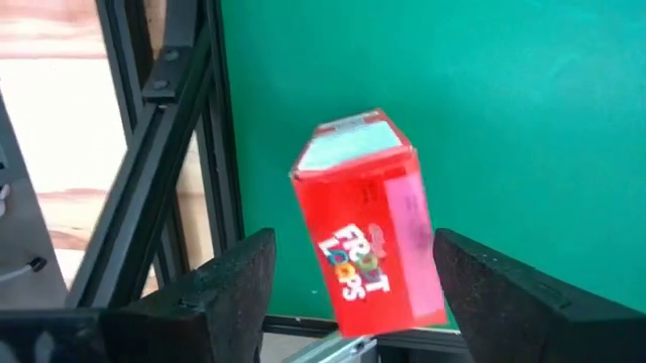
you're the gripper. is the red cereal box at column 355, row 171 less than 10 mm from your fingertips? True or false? false
